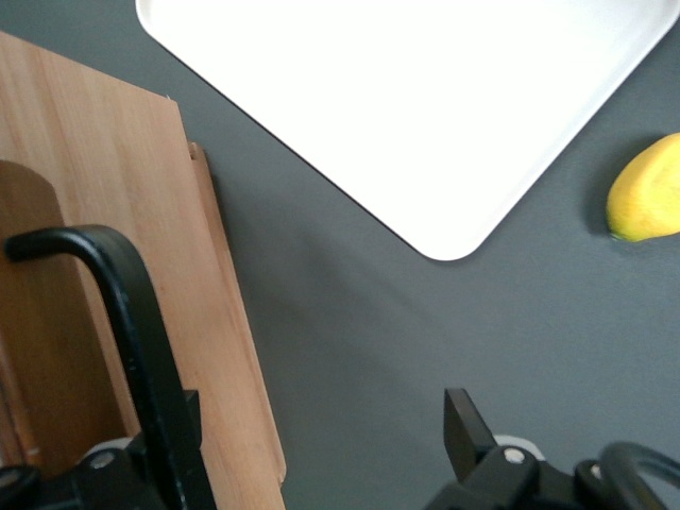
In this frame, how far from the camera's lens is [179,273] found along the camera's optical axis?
20.8 cm

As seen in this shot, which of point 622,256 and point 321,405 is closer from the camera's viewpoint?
point 622,256

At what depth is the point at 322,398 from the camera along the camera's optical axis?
0.40 meters

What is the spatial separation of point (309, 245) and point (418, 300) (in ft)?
0.36

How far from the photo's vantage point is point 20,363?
112 mm

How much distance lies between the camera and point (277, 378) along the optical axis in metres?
0.41

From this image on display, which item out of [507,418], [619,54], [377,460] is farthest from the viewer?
[377,460]

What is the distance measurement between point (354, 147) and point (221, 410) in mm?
235

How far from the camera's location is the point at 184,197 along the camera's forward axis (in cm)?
23.6

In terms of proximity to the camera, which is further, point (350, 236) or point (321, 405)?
point (321, 405)

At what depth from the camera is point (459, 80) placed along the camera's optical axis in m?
0.33

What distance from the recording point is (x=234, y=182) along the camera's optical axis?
38.9 centimetres

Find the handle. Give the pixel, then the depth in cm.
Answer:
[128, 308], 10.6 cm

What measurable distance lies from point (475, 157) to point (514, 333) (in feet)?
0.51

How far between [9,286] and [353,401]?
1.077 ft

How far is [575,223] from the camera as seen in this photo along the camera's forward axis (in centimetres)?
33.1

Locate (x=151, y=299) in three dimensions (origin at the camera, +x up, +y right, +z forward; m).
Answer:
(-0.012, -0.055, 0.115)

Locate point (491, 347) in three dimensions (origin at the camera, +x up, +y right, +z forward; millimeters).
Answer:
(-82, 129, 361)
